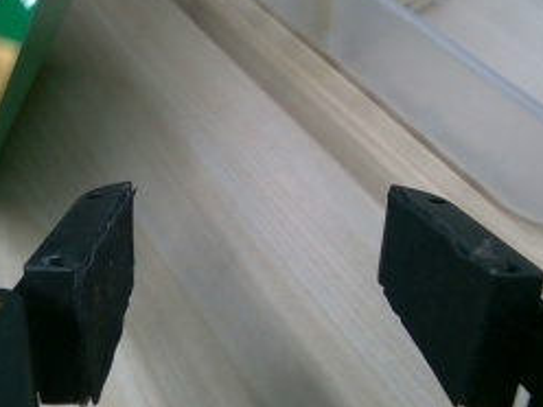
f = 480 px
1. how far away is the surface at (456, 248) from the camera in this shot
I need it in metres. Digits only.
0.080
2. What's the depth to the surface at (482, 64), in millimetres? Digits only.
138
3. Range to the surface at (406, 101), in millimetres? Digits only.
175
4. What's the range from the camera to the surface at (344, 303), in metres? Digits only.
0.155
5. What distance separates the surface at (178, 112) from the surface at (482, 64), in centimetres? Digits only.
11.1
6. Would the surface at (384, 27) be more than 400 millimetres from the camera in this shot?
No
